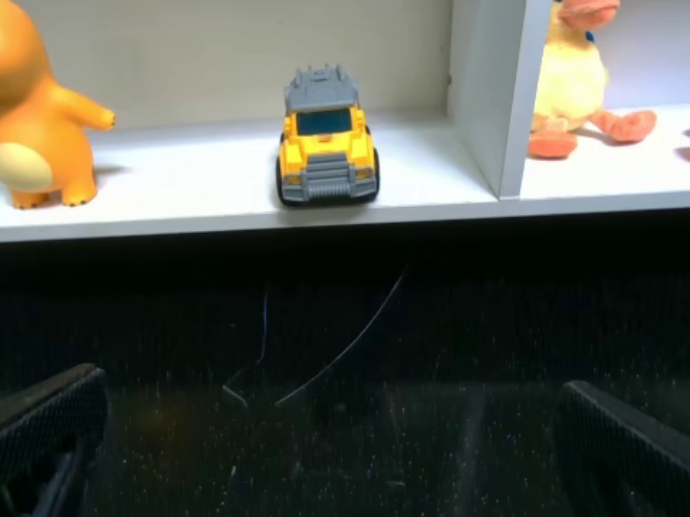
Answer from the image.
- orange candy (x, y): not visible
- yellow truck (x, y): column 328, row 137
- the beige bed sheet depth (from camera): no beige bed sheet visible
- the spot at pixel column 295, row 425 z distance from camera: 0.270 metres
